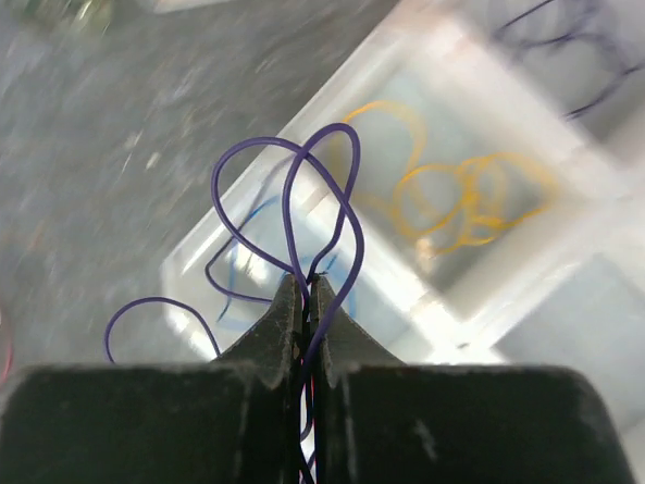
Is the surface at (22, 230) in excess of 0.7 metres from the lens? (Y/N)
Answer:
N
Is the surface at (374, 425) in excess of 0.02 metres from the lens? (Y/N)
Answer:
Y
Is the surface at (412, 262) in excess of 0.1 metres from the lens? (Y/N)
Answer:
Y
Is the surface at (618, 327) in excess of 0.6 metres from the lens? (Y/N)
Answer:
N
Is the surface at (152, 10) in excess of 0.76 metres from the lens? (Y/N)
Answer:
N
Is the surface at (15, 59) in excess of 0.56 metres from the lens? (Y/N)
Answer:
N
